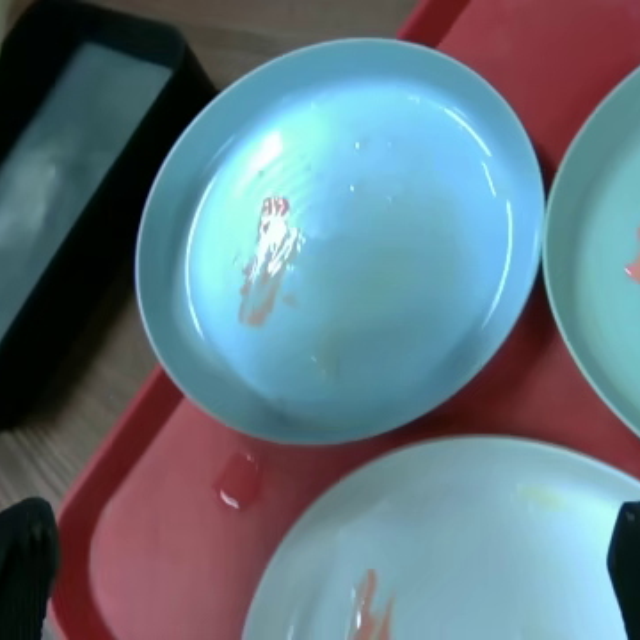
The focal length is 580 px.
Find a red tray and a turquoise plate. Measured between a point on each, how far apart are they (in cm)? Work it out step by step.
Red tray: pixel (168, 553), depth: about 26.6 cm
Turquoise plate: pixel (342, 232), depth: about 26.4 cm
Difference in the image plane: about 16.9 cm
Depth difference = 26.6 - 26.4 = 0.2 cm
Total distance = sqrt(difference in the image plane^2 + depth difference^2) = sqrt(16.9^2 + 0.2^2) = 16.9 cm
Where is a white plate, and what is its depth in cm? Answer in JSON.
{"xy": [475, 516], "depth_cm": 21.2}
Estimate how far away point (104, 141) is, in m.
0.38
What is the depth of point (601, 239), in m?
0.22
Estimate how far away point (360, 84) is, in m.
0.27
